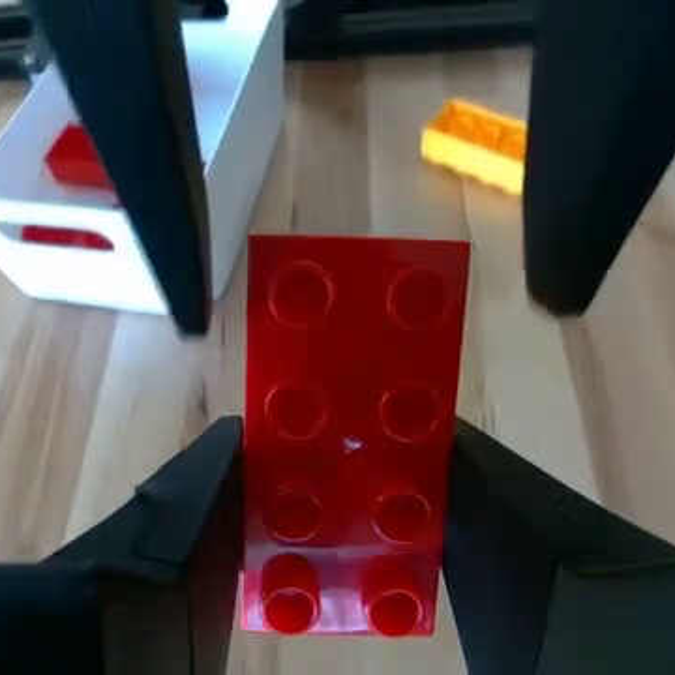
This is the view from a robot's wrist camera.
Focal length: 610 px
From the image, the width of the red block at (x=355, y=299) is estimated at 0.031 meters.
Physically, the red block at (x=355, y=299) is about 0.062 meters in length.
